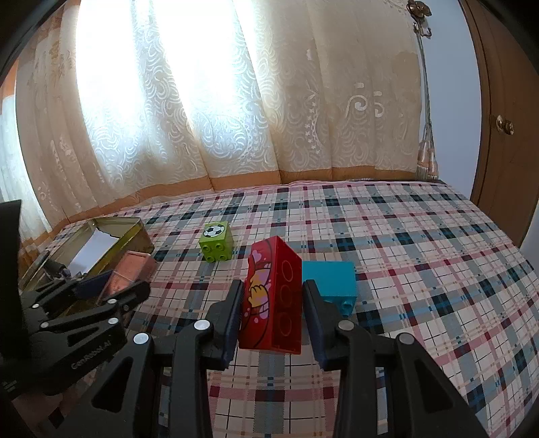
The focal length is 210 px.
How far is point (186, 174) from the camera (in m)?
0.397
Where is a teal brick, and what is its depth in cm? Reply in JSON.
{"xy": [331, 281], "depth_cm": 15.6}
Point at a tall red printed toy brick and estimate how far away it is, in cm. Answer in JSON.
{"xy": [273, 296], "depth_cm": 9.6}
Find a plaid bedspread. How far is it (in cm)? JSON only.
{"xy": [421, 253], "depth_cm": 20.2}
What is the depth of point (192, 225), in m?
0.320
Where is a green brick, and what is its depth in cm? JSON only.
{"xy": [217, 241], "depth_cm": 22.6}
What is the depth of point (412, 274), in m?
0.181
